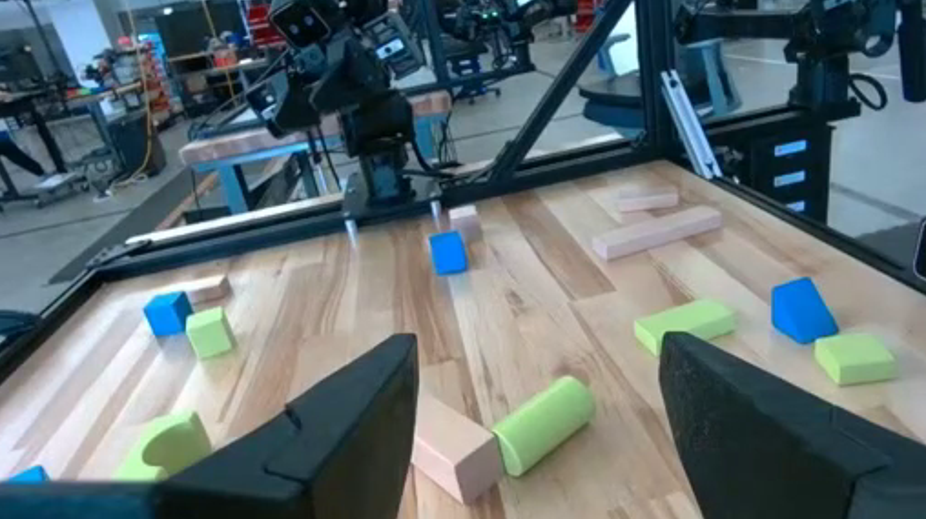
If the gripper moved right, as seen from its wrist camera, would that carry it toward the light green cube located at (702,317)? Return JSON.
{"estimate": "yes"}
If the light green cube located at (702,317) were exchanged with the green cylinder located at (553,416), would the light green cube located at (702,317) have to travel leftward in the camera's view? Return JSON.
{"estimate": "yes"}
